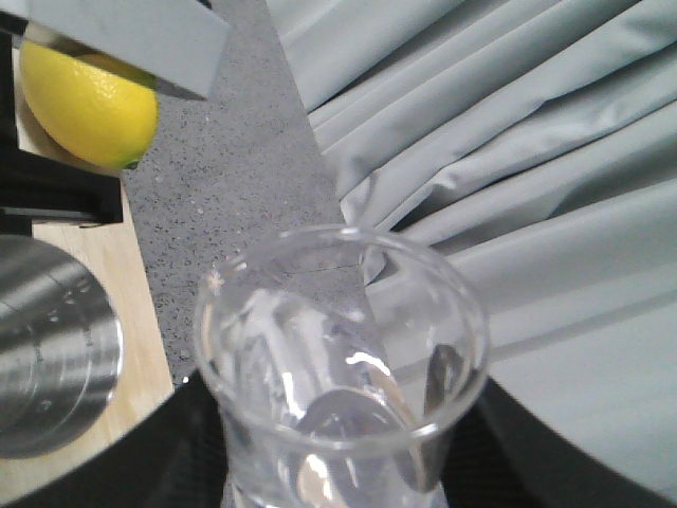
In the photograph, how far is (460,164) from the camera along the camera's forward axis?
537mm

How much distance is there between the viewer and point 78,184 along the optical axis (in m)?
0.177

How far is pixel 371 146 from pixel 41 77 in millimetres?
389

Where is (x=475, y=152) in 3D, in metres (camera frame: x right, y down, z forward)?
(0.137, -0.093, 0.535)

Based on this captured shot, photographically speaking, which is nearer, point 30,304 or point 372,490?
point 372,490

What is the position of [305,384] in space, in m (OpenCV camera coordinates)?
(-0.008, 0.032, 0.115)

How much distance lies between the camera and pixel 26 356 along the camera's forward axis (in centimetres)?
12.3

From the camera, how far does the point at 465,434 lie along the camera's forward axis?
0.092 meters

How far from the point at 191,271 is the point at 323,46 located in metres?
0.377

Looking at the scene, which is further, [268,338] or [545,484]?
[268,338]

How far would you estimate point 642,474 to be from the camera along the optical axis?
48.5 centimetres

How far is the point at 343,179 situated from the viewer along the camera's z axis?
0.633m

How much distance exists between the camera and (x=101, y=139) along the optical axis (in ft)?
0.909

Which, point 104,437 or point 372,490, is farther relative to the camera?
point 104,437

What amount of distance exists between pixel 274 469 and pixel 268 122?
503mm

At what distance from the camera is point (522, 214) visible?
526 millimetres

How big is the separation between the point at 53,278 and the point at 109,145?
17.8 cm

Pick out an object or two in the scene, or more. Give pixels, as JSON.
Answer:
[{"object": "glass beaker", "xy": [339, 350]}]
